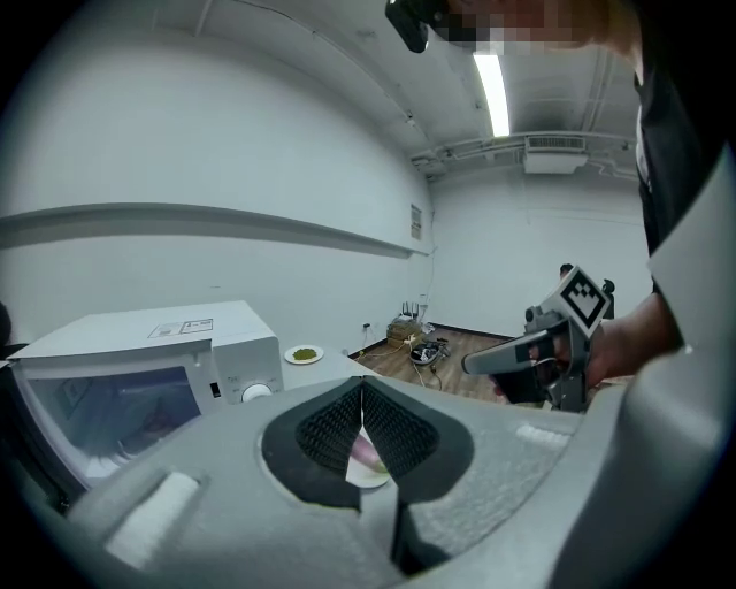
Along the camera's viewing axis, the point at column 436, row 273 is 322.1cm out.
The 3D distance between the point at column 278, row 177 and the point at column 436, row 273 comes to 299.1cm.
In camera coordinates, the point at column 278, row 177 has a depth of 106.3cm.
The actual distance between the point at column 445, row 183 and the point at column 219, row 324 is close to 387.1cm.
